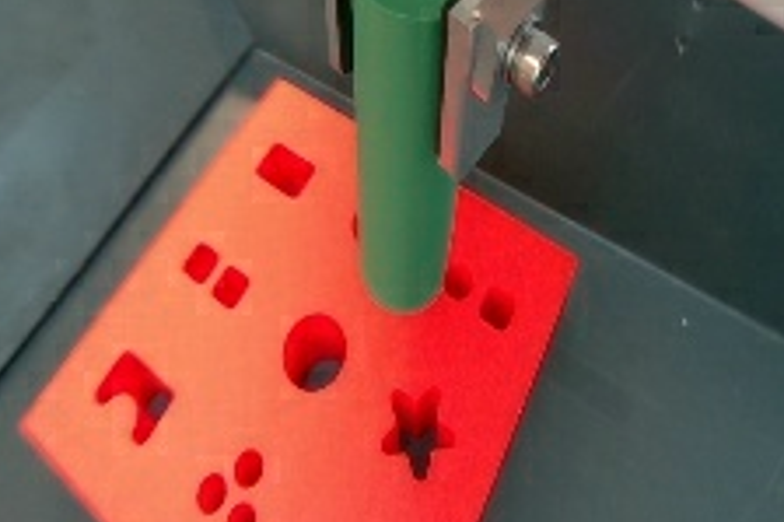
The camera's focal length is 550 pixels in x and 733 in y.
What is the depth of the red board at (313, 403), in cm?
29.7
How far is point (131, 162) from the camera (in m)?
0.418
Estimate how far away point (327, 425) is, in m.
0.286
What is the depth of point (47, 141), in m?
0.388
